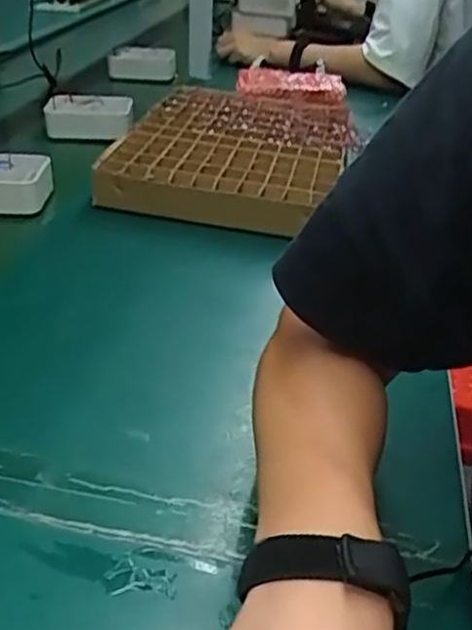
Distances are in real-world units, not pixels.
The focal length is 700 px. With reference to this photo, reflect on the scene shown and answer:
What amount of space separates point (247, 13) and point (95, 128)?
67.7cm

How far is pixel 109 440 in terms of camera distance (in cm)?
50.7

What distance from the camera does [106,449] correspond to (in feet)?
1.620

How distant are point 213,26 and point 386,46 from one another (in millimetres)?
383

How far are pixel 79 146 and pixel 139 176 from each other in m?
0.274

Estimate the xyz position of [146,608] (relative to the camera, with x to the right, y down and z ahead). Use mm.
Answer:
(-52, 169, 391)

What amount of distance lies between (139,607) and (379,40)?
1.244m

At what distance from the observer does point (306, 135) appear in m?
1.016

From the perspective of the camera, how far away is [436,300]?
334 millimetres

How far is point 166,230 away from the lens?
2.687 feet

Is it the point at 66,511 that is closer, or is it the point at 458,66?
the point at 458,66

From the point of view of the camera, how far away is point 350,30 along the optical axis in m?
1.850

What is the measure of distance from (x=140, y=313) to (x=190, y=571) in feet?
1.156

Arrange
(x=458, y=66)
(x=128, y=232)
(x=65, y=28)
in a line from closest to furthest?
(x=458, y=66) → (x=128, y=232) → (x=65, y=28)

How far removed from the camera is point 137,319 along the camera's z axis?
0.717 metres

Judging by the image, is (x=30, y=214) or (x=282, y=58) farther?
(x=282, y=58)

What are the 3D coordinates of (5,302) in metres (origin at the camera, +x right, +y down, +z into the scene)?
(-0.230, -0.011, 0.705)

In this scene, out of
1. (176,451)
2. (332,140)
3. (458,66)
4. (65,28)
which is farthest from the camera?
(65,28)

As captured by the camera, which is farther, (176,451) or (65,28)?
(65,28)

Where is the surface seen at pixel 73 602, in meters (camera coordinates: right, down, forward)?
(-0.093, 0.165, 0.391)

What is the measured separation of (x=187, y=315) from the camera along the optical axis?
2.372 ft

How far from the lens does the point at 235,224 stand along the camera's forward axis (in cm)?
82.1

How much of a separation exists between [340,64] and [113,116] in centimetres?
50.3
